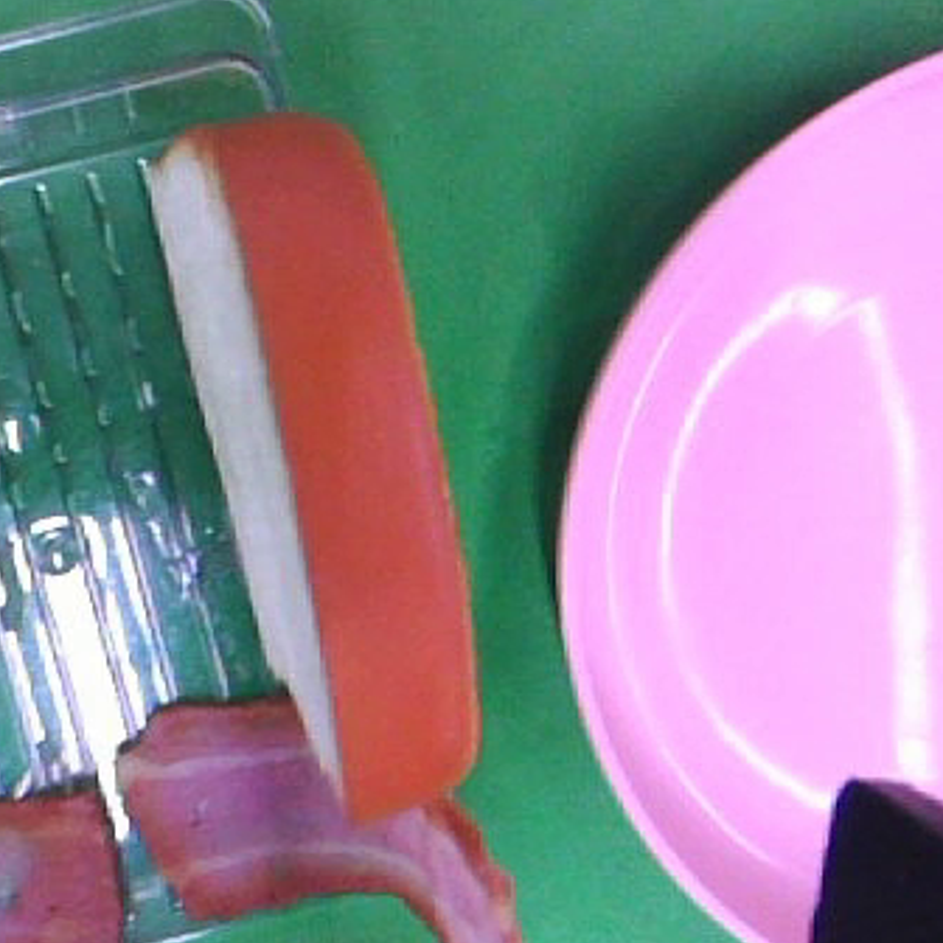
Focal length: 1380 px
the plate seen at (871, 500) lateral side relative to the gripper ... right
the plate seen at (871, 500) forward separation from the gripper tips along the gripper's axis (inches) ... 7
